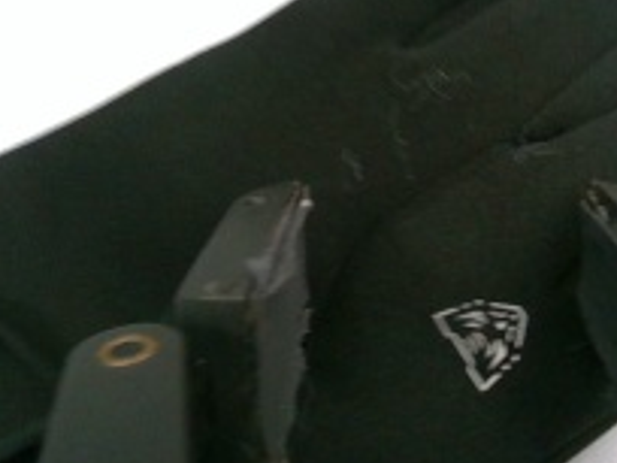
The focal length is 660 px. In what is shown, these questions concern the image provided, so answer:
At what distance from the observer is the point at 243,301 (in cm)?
7.2

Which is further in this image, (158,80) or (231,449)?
(158,80)

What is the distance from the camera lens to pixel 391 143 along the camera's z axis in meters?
0.126

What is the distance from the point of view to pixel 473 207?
0.381 feet

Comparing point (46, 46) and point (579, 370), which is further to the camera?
point (46, 46)

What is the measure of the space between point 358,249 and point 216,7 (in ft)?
0.278

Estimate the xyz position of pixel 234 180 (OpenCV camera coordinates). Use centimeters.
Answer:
(-1.3, -1.0, 12.4)

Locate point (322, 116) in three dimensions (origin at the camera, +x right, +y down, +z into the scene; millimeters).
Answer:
(3, -23, 130)

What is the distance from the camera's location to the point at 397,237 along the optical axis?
0.115m

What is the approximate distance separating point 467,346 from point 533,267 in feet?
0.060

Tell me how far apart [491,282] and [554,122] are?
0.046m

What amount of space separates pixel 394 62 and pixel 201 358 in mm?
86

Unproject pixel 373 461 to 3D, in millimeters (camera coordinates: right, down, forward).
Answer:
(10, 33, 96)

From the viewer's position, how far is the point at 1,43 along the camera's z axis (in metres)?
0.167

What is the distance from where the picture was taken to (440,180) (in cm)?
12.4

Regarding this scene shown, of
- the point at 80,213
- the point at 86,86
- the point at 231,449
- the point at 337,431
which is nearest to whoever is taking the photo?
the point at 231,449

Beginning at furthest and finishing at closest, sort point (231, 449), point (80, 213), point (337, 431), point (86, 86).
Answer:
1. point (86, 86)
2. point (80, 213)
3. point (337, 431)
4. point (231, 449)

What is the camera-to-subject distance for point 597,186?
105 millimetres

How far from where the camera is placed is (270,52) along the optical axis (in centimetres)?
13.6

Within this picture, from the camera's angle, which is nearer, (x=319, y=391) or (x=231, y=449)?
(x=231, y=449)

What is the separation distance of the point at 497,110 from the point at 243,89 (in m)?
0.052

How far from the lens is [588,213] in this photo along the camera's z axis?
0.095 meters

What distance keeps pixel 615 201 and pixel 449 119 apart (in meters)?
0.045
